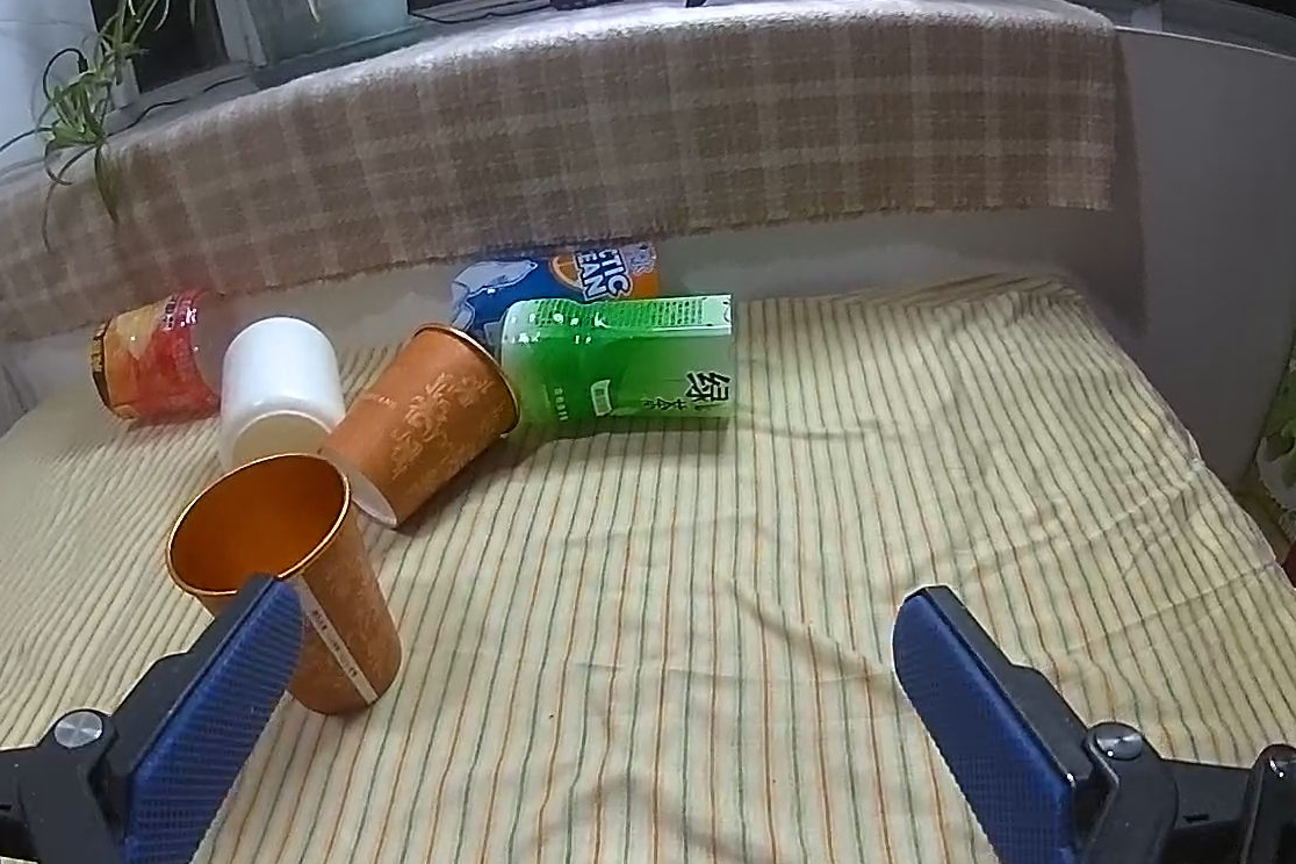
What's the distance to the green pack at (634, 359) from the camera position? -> 347 millimetres
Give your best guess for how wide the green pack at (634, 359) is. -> 58 millimetres
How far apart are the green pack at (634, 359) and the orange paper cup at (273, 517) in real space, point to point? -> 182 millimetres
